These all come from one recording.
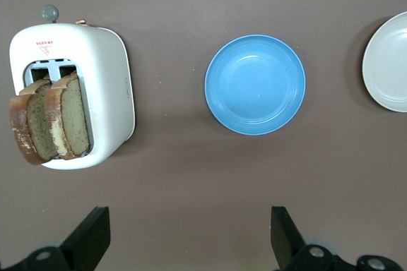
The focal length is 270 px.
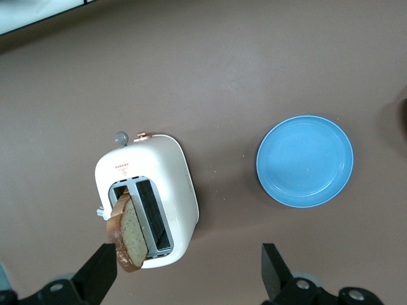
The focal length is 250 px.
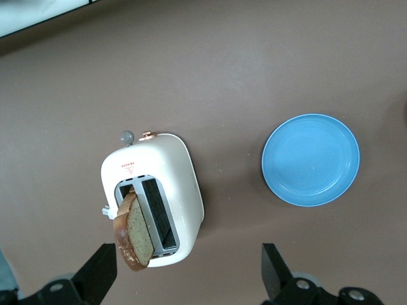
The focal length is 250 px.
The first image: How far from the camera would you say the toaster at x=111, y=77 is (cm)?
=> Somewhere near 44.5 cm.
